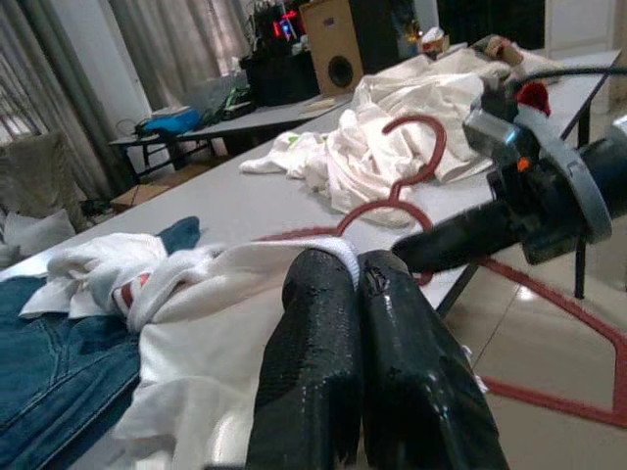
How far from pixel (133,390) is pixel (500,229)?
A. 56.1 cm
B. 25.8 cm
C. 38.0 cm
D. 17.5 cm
B

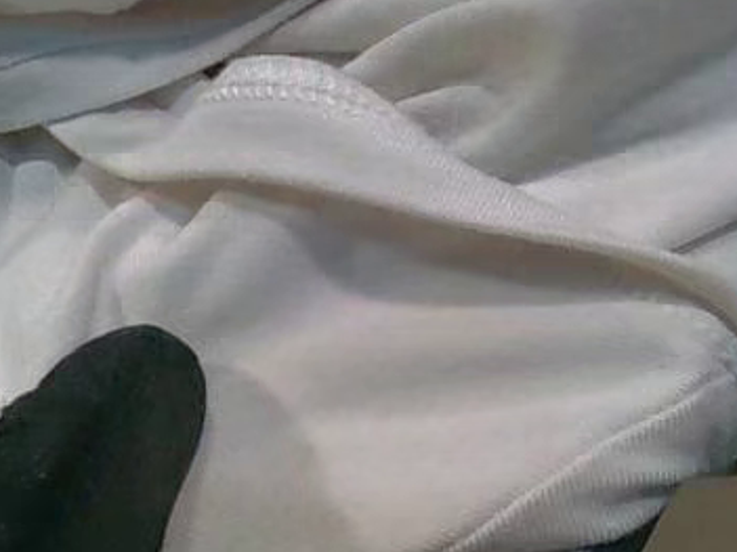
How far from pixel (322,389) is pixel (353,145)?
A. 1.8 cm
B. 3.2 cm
B

